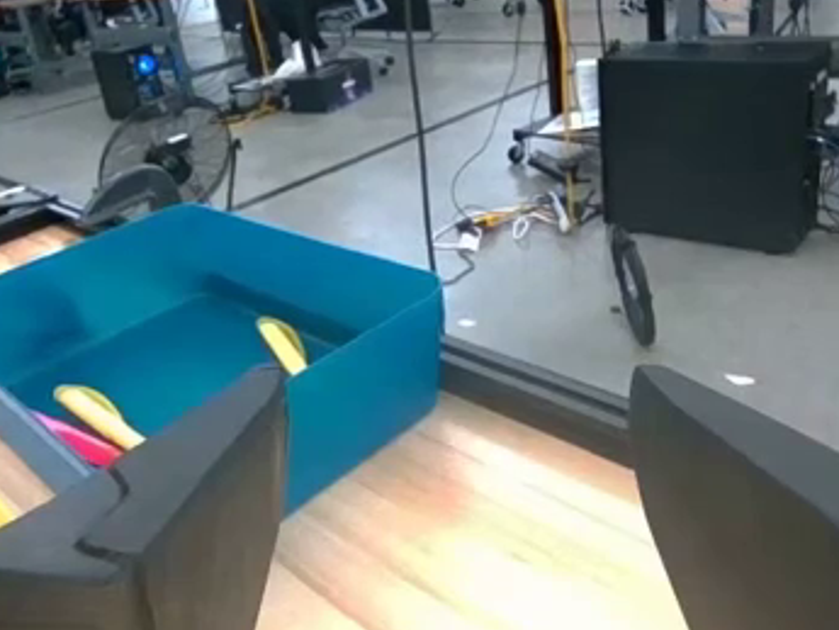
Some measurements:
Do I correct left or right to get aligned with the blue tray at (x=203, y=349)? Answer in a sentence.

In this image, the blue tray sits on the gripper's left.

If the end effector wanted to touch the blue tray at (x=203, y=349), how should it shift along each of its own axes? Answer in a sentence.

The gripper should go 13.0 cm left, 17.0 cm down and 35.6 cm forward.

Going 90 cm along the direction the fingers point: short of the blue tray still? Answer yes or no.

no

